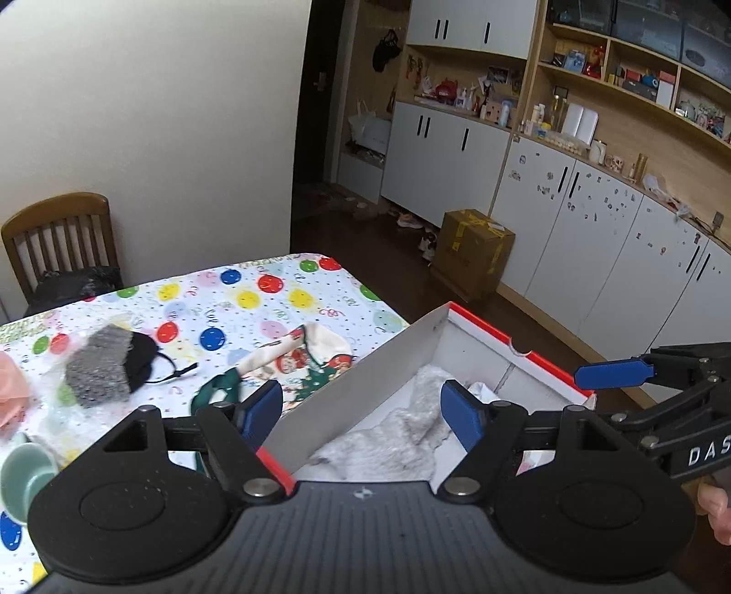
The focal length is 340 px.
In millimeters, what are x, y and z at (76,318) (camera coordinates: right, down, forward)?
(-449, 23, 398)

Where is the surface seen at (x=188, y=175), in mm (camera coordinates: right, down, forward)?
(-588, -433, 988)

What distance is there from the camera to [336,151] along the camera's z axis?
2824 mm

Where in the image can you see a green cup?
(23, 475)

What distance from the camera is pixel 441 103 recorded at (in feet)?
6.916

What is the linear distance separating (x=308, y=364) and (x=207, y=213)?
0.944m

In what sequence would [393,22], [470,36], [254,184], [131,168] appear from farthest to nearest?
[393,22] → [470,36] → [254,184] → [131,168]

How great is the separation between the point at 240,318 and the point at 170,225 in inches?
32.15

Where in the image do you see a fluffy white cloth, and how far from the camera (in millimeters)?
(393,439), 309 millimeters

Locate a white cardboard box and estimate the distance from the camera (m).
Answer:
(366, 379), 0.317 m

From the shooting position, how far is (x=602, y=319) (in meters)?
1.456

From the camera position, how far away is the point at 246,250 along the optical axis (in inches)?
51.58

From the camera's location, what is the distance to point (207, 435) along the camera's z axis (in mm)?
77

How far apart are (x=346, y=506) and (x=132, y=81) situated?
1164 mm

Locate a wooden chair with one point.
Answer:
(60, 247)

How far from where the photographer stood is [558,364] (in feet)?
5.026

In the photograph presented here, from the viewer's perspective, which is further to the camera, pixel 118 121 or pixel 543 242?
pixel 543 242

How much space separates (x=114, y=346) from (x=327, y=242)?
1.934m

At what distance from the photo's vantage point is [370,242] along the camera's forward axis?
7.521ft

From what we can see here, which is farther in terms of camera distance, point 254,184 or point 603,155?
point 603,155

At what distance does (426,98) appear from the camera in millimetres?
2163

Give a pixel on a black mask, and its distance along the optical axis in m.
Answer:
[142, 361], 0.357 m

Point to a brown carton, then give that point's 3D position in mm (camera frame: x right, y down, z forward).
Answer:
(471, 256), at (577, -252, 1749)
